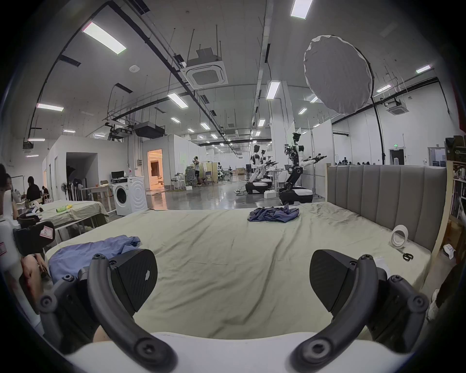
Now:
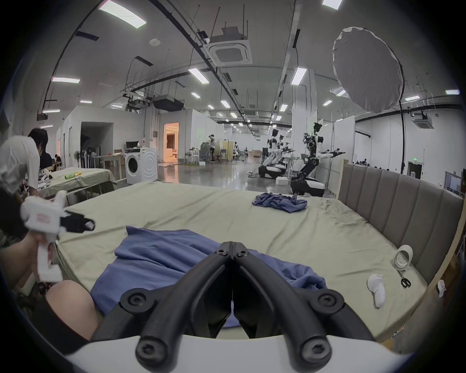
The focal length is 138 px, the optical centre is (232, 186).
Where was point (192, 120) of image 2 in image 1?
[174, 145]
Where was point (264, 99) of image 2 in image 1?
[242, 116]
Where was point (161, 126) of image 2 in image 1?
[144, 154]
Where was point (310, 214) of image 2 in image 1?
[304, 220]
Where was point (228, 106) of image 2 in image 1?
[208, 128]
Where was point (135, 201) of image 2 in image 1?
[133, 231]
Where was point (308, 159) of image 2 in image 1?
[293, 169]
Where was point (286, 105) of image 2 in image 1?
[264, 120]
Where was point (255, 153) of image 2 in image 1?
[239, 171]
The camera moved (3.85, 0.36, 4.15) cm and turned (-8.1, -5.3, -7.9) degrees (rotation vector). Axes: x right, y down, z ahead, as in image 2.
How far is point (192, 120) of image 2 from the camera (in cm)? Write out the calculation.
In image 1: (174, 145)
Lens distortion: too large to triangulate
Estimated depth ≈ 689.2 cm
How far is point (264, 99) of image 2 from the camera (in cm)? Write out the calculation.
In image 1: (242, 116)
Lens distortion: too large to triangulate
Estimated depth ≈ 762.6 cm
